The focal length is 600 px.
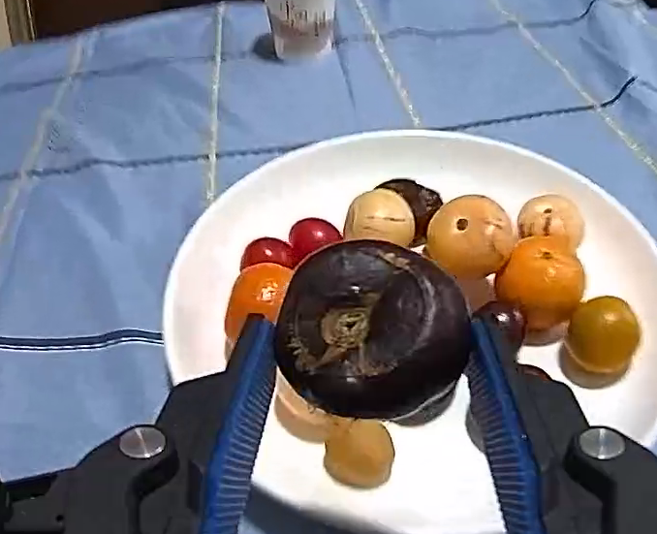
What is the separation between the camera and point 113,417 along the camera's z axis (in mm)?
277

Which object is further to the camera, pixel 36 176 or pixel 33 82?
pixel 33 82

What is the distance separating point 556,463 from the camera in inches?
3.13

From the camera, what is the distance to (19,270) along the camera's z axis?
1.143 ft

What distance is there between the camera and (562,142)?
417 millimetres

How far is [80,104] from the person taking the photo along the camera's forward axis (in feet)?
1.60

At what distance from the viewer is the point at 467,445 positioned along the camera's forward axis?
0.826 feet

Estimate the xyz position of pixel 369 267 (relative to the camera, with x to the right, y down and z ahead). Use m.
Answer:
(0.008, 0.000, 0.121)

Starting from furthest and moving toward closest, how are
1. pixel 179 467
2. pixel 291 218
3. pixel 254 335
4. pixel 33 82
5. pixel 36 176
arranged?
pixel 33 82 > pixel 36 176 > pixel 291 218 > pixel 254 335 > pixel 179 467

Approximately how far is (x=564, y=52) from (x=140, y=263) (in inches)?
16.87

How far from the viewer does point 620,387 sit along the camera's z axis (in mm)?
260

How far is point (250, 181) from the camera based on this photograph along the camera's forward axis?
33.9 cm

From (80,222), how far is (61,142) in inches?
4.45

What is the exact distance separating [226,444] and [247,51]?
0.51 metres

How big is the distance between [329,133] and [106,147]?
0.579 ft

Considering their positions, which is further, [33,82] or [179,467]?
[33,82]

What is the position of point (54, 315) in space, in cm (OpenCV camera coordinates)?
(-15.9, 3.2, 32.2)

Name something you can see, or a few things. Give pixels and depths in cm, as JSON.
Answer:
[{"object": "dark purple fruit", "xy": [372, 329], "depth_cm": 11.3}]
